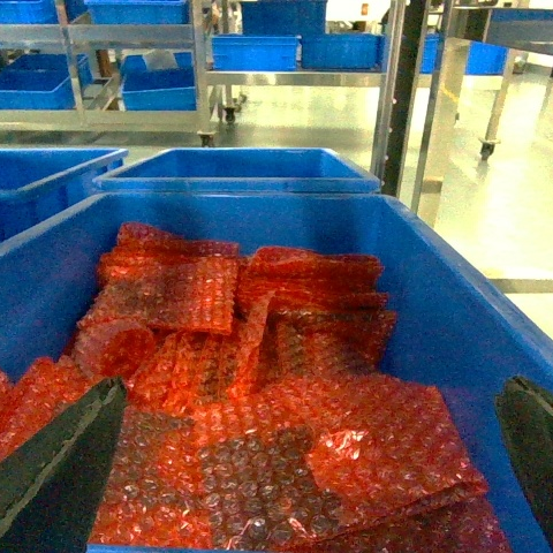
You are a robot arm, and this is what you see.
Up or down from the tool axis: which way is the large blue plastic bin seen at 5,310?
Down
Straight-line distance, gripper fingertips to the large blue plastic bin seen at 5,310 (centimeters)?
About 29.9 cm
